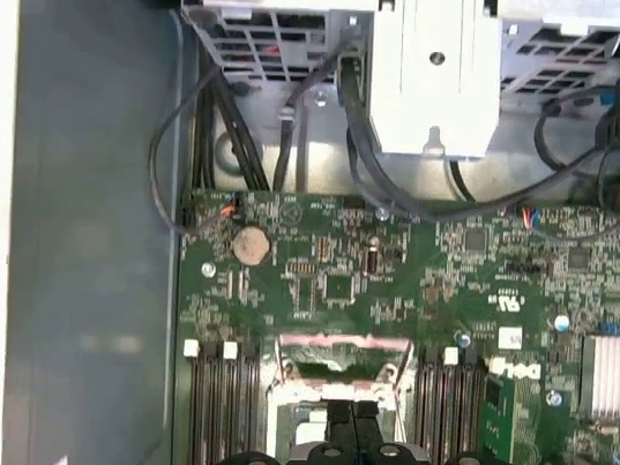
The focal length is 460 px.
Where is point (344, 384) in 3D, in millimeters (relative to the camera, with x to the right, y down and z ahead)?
(19, 82, 244)

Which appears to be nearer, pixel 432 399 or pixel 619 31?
pixel 619 31

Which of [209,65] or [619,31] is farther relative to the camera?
[209,65]

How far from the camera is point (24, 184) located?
0.408 feet

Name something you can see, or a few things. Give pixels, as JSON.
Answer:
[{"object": "cables", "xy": [200, 133]}]

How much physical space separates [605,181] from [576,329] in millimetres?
88

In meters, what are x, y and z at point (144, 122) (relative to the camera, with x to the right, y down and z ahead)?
(-0.074, -0.049, 0.208)

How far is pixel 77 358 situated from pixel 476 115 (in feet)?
0.545

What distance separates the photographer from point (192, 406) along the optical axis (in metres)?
0.250

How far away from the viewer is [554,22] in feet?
0.564

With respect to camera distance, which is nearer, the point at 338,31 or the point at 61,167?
the point at 61,167

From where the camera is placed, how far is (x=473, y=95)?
0.169 metres

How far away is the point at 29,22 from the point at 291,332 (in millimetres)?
181

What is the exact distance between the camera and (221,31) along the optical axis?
0.652ft

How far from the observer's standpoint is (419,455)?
11.0 centimetres

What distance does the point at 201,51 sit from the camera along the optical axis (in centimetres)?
25.5

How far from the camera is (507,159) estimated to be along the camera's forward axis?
262 mm

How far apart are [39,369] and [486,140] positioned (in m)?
0.166
